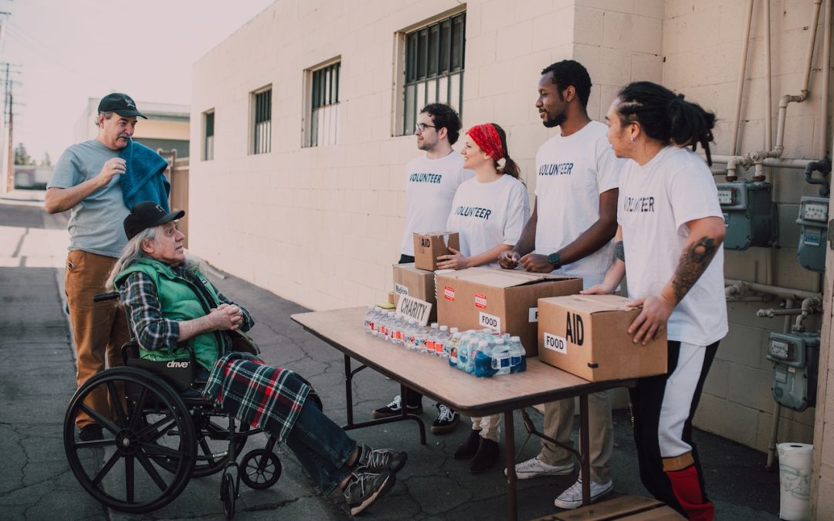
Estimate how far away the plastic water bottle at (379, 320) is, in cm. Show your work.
Opposite edges: (379, 306), (380, 334)
Physical size ≈ 13.6 cm
Size in the image = √((380 − 379)² + (334 − 306)²) = 28 px
Focal length ≈ 720 px
Distance = focal length × physical size ÷ size in the image = 720 × 13.6 ÷ 28 = 349.7 cm
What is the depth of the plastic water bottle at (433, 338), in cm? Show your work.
Opposite edges: (434, 322), (431, 353)
Physical size ≈ 13.6 cm
Size in the image = √((434 − 431)² + (353 − 322)²) = 31 px
Distance = focal length × physical size ÷ size in the image = 720 × 13.6 ÷ 31 = 315.9 cm
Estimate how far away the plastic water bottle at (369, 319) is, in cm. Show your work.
Opposite edges: (371, 306), (368, 331)
Physical size ≈ 12.9 cm
Size in the image = √((371 − 368)² + (331 − 306)²) = 25 px
Distance = focal length × physical size ÷ size in the image = 720 × 12.9 ÷ 25 = 371.5 cm
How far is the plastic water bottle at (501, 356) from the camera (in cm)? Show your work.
Opposite edges: (500, 338), (501, 374)
Physical size ≈ 14.0 cm
Size in the image = √((501 − 500)² + (374 − 338)²) = 36 px
Distance = focal length × physical size ÷ size in the image = 720 × 14.0 ÷ 36 = 280.0 cm
